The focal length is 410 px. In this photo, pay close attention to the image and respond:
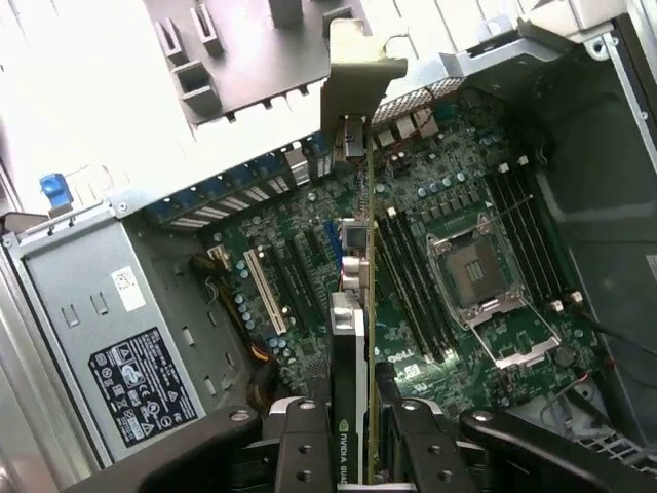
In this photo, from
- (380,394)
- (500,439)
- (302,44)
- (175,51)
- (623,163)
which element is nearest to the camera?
(500,439)

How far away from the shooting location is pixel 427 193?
1.303ft

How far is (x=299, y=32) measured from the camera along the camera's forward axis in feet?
1.35

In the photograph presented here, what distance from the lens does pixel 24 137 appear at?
41.5 cm

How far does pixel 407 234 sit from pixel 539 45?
189mm

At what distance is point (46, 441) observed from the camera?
415mm

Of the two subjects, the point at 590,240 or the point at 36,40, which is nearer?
the point at 590,240

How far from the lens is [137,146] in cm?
41.6

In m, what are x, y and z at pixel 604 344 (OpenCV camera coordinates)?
(0.276, 0.093, 0.399)

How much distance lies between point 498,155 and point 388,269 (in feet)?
0.52

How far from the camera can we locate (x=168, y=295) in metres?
0.28

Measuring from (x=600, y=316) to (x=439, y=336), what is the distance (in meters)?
0.16

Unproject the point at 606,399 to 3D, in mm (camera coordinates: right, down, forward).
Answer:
(294, 156, 422)

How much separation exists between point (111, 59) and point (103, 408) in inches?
13.77

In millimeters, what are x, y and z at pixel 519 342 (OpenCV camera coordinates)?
(193, 91, 403)

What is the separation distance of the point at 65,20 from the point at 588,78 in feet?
1.61

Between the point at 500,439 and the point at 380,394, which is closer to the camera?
the point at 500,439

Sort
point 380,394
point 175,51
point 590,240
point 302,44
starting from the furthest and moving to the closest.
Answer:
1. point 302,44
2. point 175,51
3. point 590,240
4. point 380,394

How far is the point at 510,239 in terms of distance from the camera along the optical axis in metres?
0.40

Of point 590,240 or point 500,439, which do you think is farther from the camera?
point 590,240

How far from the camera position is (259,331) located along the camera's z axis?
398 mm

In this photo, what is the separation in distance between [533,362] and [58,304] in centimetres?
36.3

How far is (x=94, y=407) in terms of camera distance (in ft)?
0.83
